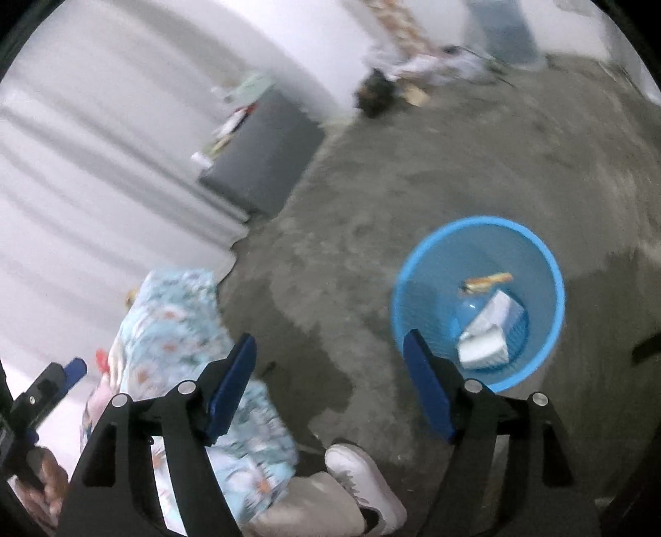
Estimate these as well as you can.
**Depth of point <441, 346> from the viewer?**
40.3 cm

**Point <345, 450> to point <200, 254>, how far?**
108.7 cm

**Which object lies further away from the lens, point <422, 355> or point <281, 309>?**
point <281, 309>

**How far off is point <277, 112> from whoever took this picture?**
100.0 cm

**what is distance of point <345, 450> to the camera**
46.9 cm

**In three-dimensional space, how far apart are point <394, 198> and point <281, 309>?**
52.7 cm

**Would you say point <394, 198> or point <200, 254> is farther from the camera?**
point <200, 254>

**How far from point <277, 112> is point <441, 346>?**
115.0 cm

